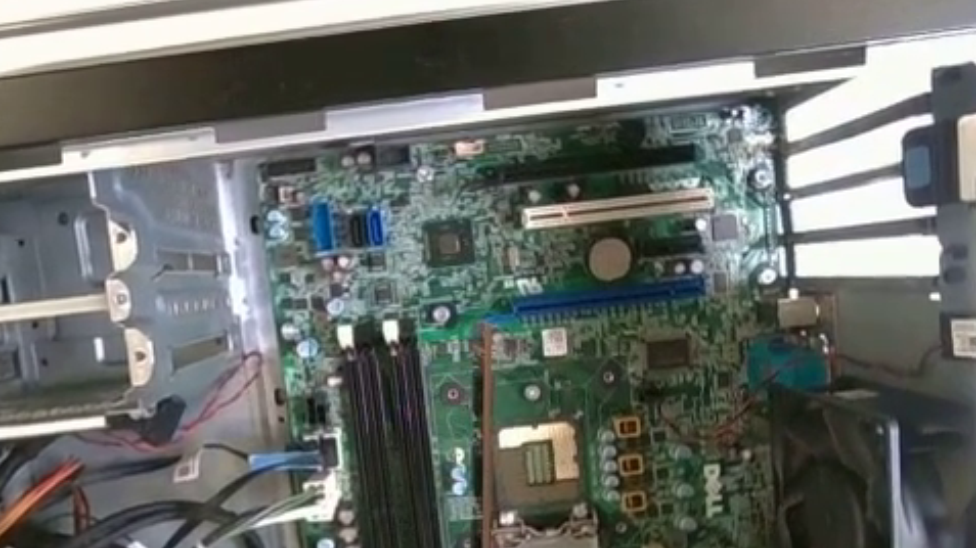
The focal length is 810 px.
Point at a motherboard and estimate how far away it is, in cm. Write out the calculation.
Location: (582, 275)
Opposite edges: (287, 415), (763, 365)
Size in pixels = √((763 − 287)² + (415 − 365)²) = 479 px
True size ≈ 23.0 cm
Distance from the camera = focal length × true size / size in pixels = 810 × 23.0 / 479 = 38.9 cm
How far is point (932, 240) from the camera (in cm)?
27.3
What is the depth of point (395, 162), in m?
0.37
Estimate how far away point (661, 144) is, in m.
0.37
